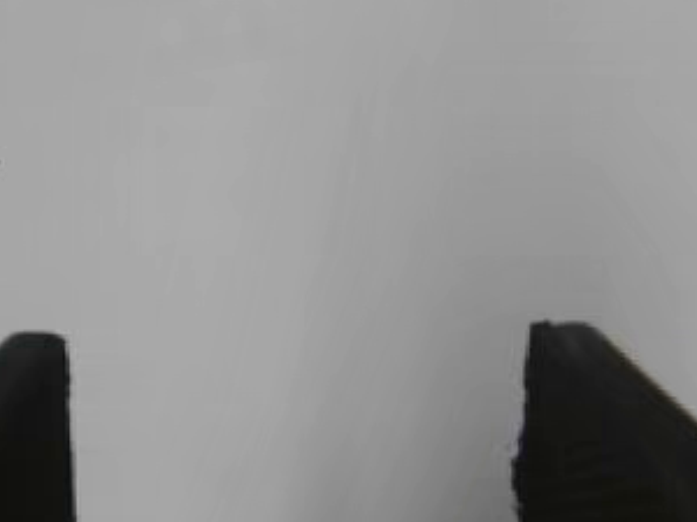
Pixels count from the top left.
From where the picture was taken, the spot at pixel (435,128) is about 0.415 metres away.
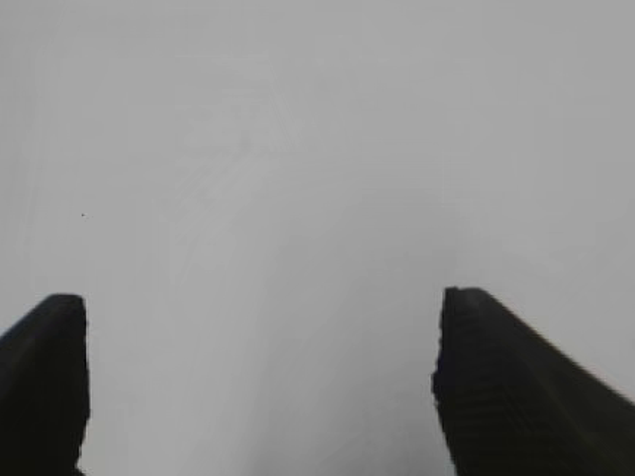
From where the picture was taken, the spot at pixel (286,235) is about 0.409 metres away.
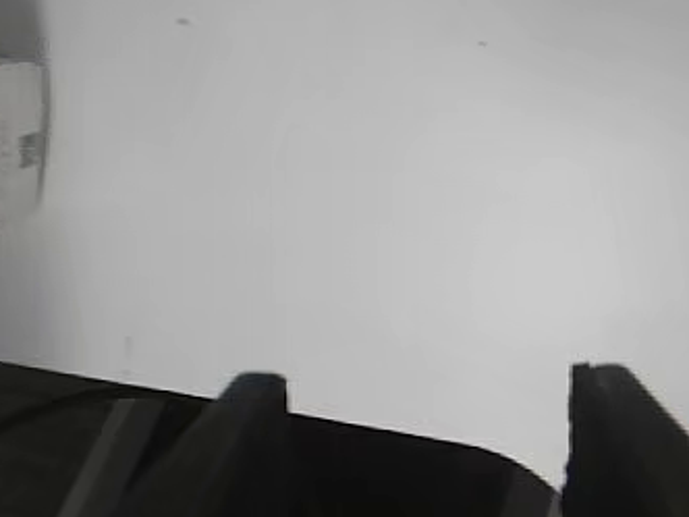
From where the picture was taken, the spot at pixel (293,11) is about 0.309 metres away.
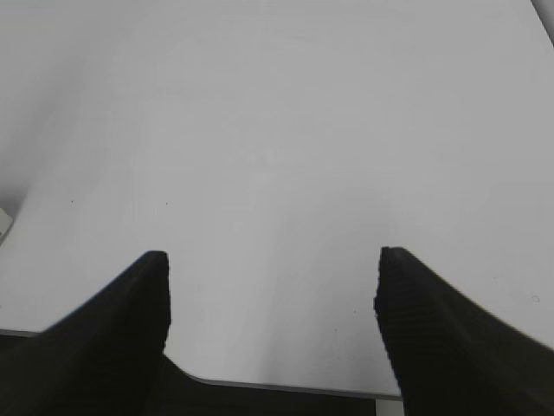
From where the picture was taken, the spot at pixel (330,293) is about 0.362 metres away.
